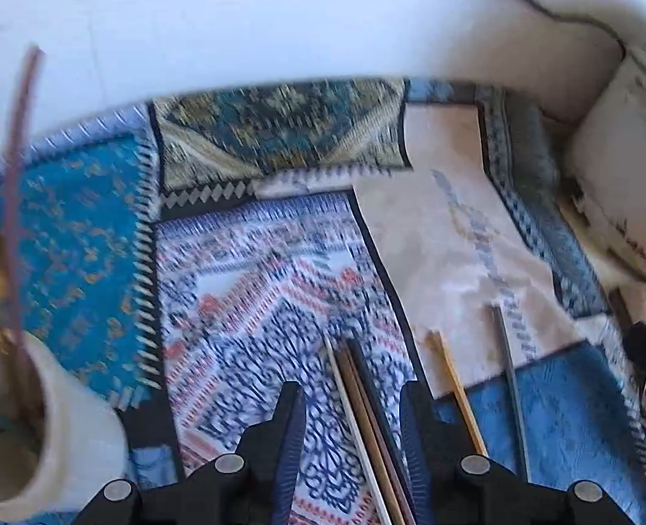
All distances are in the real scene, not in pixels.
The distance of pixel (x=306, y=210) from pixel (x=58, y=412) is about 238 mm.
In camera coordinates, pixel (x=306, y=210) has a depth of 312 mm.
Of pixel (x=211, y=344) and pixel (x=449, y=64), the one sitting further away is pixel (x=449, y=64).
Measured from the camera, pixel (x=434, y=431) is 83 mm away.
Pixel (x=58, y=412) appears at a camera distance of 121 mm.
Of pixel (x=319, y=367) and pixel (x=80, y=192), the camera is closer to pixel (x=319, y=367).
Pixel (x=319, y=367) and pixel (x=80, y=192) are 266 mm apart.
